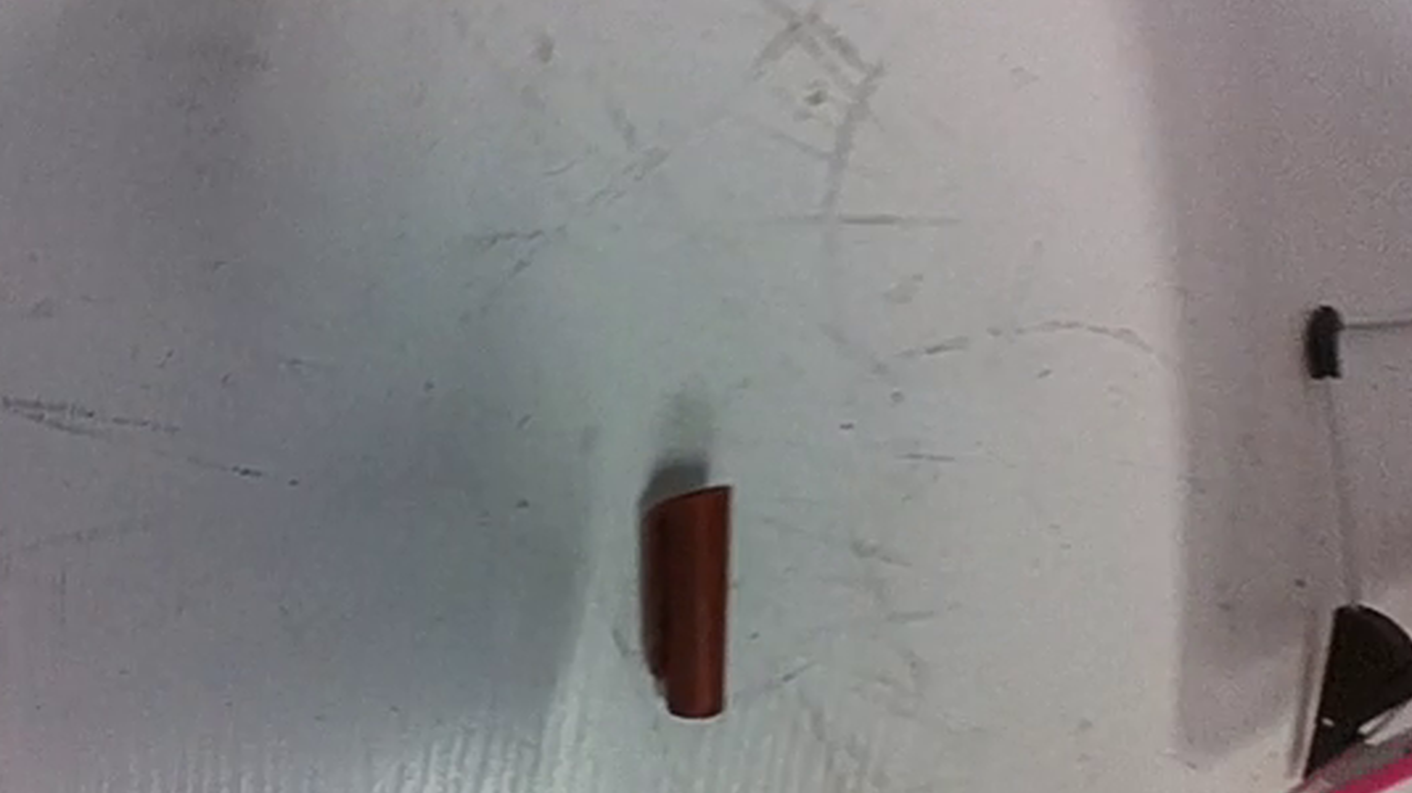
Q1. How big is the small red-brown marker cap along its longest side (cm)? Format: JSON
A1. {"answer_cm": 4.7}

